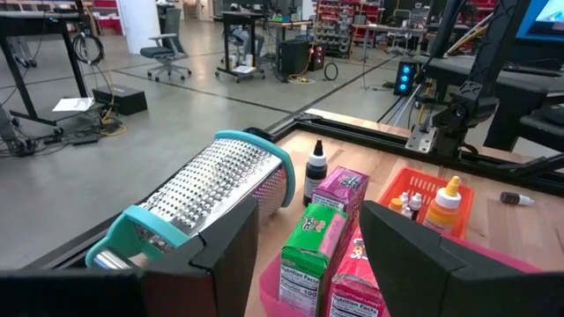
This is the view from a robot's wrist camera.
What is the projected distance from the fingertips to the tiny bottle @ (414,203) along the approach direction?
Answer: That'd be 29.3 cm.
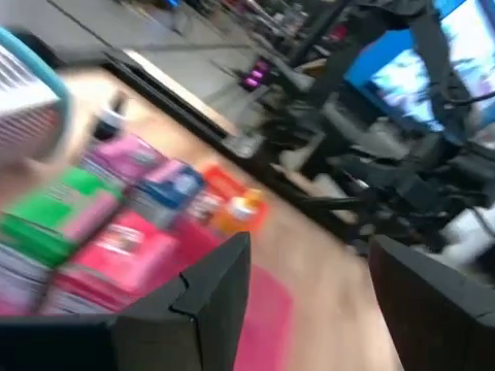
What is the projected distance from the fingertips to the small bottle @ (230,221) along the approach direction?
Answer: That'd be 26.4 cm.
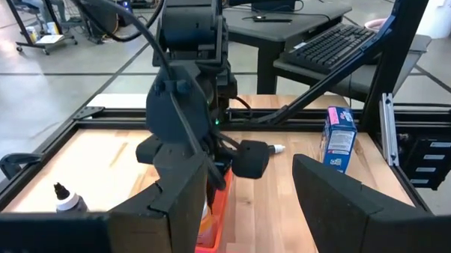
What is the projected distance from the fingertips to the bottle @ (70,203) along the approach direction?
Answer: That'd be 17.5 cm.
